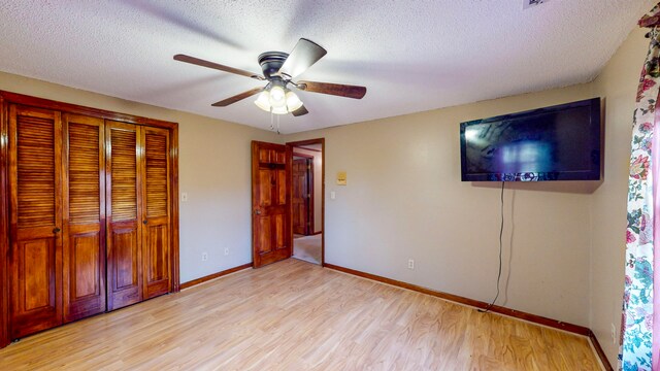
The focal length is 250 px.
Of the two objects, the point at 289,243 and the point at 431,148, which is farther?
the point at 289,243

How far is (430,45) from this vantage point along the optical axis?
1.60 metres

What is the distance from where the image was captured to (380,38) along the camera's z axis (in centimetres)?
153

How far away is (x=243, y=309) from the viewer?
266 centimetres

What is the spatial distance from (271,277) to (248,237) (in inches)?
30.0

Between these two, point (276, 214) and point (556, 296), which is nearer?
point (556, 296)

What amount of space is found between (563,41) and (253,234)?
12.8 ft

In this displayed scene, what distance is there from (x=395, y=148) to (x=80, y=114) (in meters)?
3.37

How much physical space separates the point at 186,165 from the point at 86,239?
1.21 metres

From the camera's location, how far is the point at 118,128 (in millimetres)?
2643

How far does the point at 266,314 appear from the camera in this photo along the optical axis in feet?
8.39

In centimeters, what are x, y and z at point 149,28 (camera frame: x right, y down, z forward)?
(-104, -91, 144)

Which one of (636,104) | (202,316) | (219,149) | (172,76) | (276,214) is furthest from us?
(276,214)

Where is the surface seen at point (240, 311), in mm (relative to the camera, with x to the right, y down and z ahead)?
(-932, 1320, 2615)

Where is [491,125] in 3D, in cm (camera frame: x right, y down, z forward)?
(153, -57, 237)

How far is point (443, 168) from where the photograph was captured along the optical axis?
2.89 metres

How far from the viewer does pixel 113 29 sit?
1.45 m

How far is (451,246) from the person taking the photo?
286 centimetres

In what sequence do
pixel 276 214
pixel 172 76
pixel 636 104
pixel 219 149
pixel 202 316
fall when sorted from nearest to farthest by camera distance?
pixel 636 104 < pixel 172 76 < pixel 202 316 < pixel 219 149 < pixel 276 214

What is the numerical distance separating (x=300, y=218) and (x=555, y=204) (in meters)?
5.16

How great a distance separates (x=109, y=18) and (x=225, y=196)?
8.28 ft

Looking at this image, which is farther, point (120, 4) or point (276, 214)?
point (276, 214)

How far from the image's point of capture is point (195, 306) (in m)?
2.72
